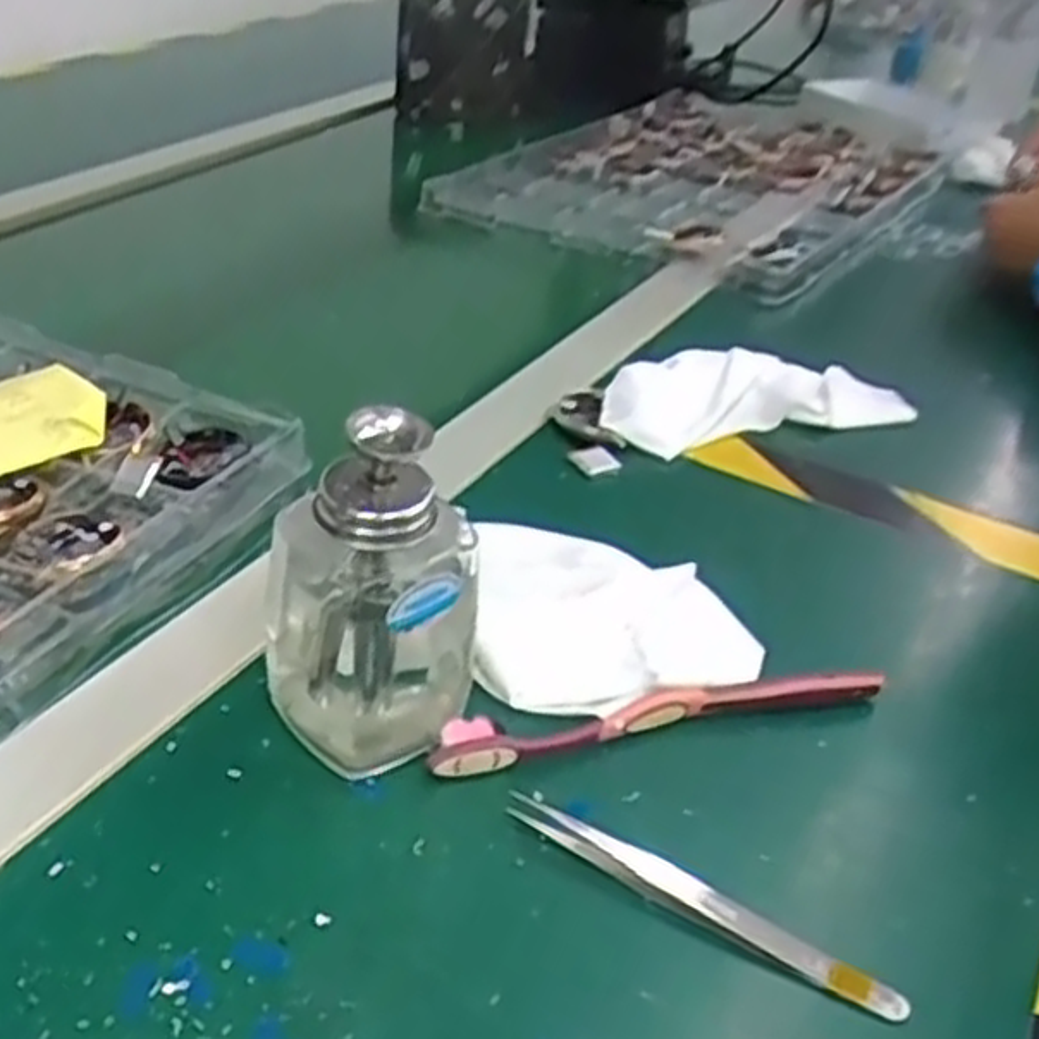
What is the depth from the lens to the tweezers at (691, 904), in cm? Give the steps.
Edge pixels: (512, 805), (910, 1011)
Physical size across the view ≈ 13.8 cm
Apparent size = √((910 − 512)² + (1011 − 805)²) = 448 px
Focal length ≈ 1170 px
Depth = focal length × physical size / apparent size = 1170 × 13.8 / 448 = 36.0 cm
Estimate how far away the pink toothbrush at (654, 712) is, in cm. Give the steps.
Edge pixels: (428, 755), (882, 686)
Physical size across the view ≈ 16.9 cm
Apparent size = √((882 − 428)² + (755 − 686)²) = 459 px
Depth = focal length × physical size / apparent size = 1170 × 16.9 / 459 = 43.1 cm
